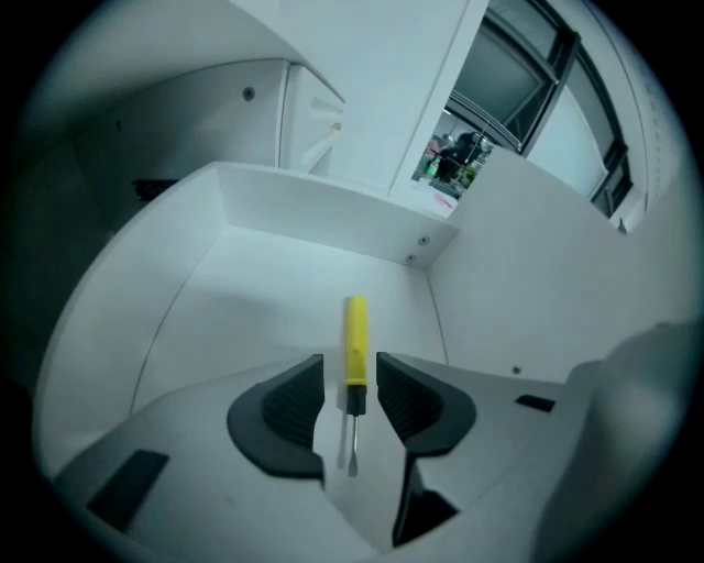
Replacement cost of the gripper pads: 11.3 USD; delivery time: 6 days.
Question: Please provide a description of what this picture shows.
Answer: A fisheye view shows a gripper with black fingertips positioned over a white drawer containing a yellow-handled tool, with dark-framed windows visible in the background.

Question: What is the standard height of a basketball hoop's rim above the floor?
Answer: Ten feet, or about 3.05 metres.

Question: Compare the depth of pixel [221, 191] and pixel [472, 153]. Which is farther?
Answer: pixel [472, 153]

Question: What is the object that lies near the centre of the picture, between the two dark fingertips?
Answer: It is a screwdriver with a thin metal shaft.

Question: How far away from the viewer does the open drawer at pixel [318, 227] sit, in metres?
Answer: 0.193 meters

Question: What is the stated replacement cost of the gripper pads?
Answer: The stated replacement cost of the gripper pads is 11.3 USD.

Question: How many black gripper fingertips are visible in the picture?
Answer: Two fingertips.

